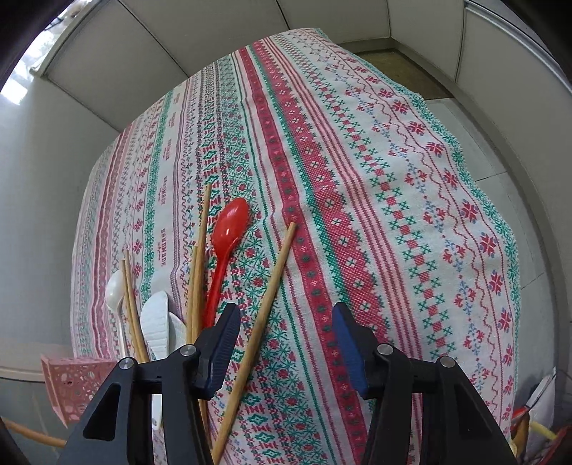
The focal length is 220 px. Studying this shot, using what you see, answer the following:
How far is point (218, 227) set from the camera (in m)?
0.164

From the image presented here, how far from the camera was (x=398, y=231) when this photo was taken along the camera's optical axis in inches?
5.14

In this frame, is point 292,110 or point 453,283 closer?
point 453,283

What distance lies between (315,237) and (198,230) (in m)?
0.108

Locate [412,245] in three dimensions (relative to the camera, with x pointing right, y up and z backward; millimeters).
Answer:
(80, 3, -125)

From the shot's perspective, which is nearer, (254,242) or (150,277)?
(254,242)

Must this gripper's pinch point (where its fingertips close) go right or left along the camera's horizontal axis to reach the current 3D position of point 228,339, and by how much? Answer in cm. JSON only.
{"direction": "left", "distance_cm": 2.9}

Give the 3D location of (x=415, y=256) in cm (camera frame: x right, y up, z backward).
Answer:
(8.1, -0.3, -12.3)

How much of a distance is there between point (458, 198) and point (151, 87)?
0.963m

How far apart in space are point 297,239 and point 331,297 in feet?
0.149

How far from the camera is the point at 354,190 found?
145mm

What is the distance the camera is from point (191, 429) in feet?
0.131

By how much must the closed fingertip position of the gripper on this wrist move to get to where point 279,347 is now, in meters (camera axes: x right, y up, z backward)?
(-0.006, -0.028, -0.009)

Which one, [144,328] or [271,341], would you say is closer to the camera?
[271,341]

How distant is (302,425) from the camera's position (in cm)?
12.0

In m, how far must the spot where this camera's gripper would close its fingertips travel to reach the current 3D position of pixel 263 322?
0.025

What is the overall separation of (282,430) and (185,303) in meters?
0.130

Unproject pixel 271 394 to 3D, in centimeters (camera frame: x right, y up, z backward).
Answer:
(-1.1, -10.1, -13.2)

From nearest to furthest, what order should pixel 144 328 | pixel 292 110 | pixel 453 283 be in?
pixel 453 283, pixel 144 328, pixel 292 110

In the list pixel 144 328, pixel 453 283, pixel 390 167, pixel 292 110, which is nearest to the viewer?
pixel 453 283

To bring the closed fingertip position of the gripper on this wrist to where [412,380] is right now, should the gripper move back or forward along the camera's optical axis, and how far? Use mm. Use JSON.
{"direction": "back", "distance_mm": 76}

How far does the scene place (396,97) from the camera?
15.5 cm

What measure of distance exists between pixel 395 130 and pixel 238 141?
5.87 inches

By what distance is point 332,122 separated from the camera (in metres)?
0.170

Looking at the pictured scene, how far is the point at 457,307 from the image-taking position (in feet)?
0.354

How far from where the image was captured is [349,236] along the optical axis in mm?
139

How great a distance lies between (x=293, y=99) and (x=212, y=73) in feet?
0.717
